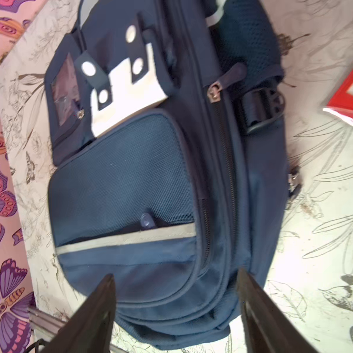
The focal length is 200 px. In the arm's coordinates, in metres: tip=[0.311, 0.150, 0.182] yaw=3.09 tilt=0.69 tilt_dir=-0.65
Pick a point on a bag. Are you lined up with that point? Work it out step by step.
Bag: at (127, 182)
Spot straight below the gripper: (227, 231)
Error right in the picture ≈ -0.102 m
Error up in the picture ≈ 0.028 m
Picture right, in the arm's axes = (cos(yaw), sin(yaw)) = (cos(3.09), sin(3.09)) = (-0.999, 0.052)
Picture up, in the arm's axes = (-sin(yaw), cos(yaw)) = (-0.052, -0.999)
Move = error right × picture right + error up × picture up = -0.102 × (-0.999, 0.052) + 0.028 × (-0.052, -0.999) = (0.100, -0.033) m
New position = tip + move = (0.311, 0.150) + (0.100, -0.033) = (0.411, 0.117) m
Distance to move = √(0.100² + (-0.033)²) = 0.105 m
Lined up (within 0.02 m)? 0.105 ≥ 0.02, so no
